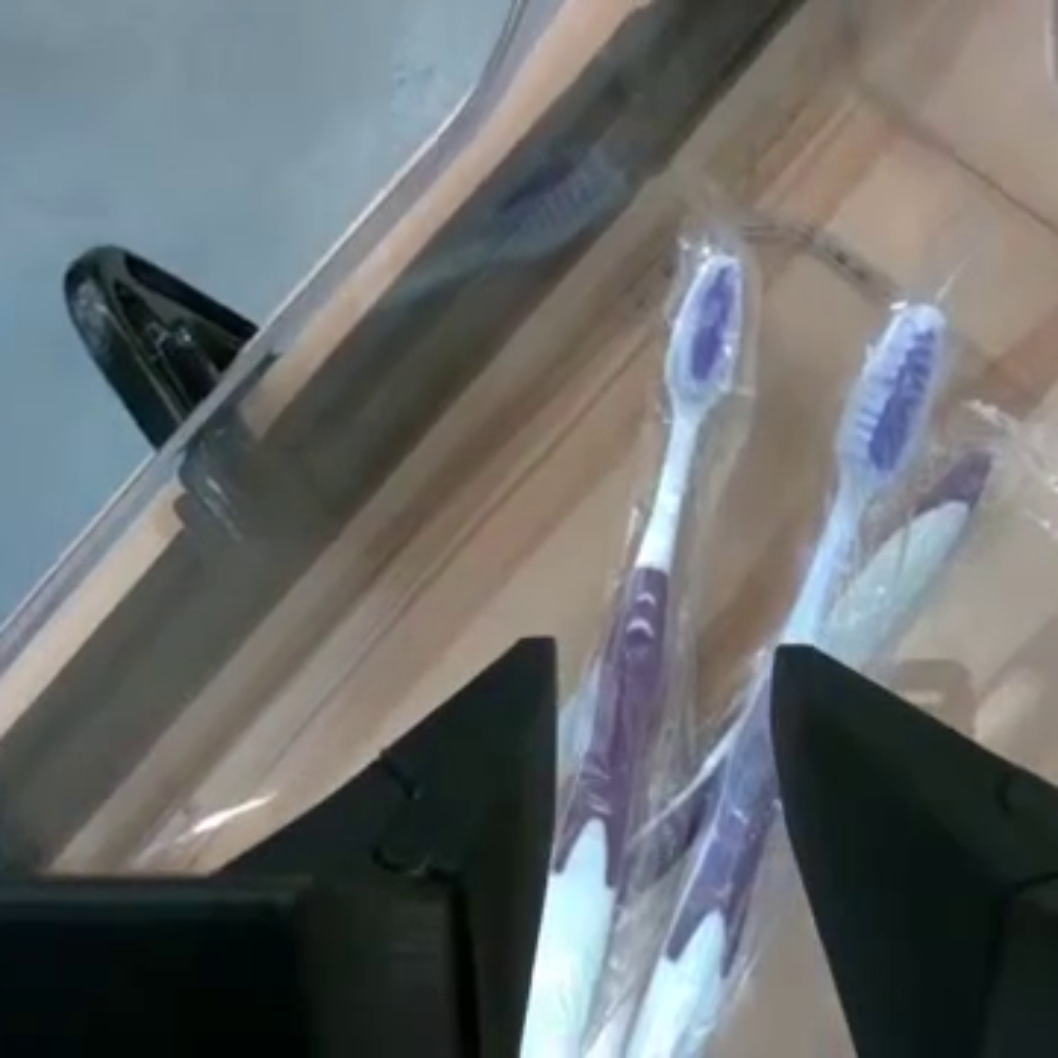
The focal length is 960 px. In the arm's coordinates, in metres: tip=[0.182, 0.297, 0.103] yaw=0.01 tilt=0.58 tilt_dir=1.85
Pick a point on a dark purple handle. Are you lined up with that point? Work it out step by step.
Dark purple handle: pixel (609, 780)
Going straight down, the gripper lands at: (709, 716)
Error right in the picture ~ -0.018 m
Error up in the picture ~ -0.011 m
Picture right, in the arm's axes = (cos(yaw), sin(yaw)) = (cos(0.01), sin(0.01)) = (1.000, 0.010)
Picture up, in the arm's axes = (-sin(yaw), cos(yaw)) = (-0.010, 1.000)
Move = error right * picture right + error up * picture up = -0.018 * (1.000, 0.010) + (-0.011) * (-0.010, 1.000) = (-0.018, -0.011) m
New position = tip + move = (0.182, 0.297) + (-0.018, -0.011) = (0.164, 0.286) m
Distance to move = sqrt((-0.018)**2 + (-0.011)**2) = 0.021 m
Lined up (within 0.02 m)? 0.021 >= 0.02, so no
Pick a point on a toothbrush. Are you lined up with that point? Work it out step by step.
Toothbrush: pixel (627, 680)
Going straight down, the gripper lands at: (709, 716)
Error right in the picture ~ -0.015 m
Error up in the picture ~ 0.007 m
Picture right, in the arm's axes = (cos(yaw), sin(yaw)) = (cos(0.01), sin(0.01)) = (1.000, 0.010)
Picture up, in the arm's axes = (-sin(yaw), cos(yaw)) = (-0.010, 1.000)
Move = error right * picture right + error up * picture up = -0.015 * (1.000, 0.010) + 0.007 * (-0.010, 1.000) = (-0.015, 0.007) m
New position = tip + move = (0.182, 0.297) + (-0.015, 0.007) = (0.167, 0.304) m
Distance to move = sqrt((-0.015)**2 + 0.007**2) = 0.017 m
Lined up (within 0.02 m)? 0.017 < 0.02, so yes
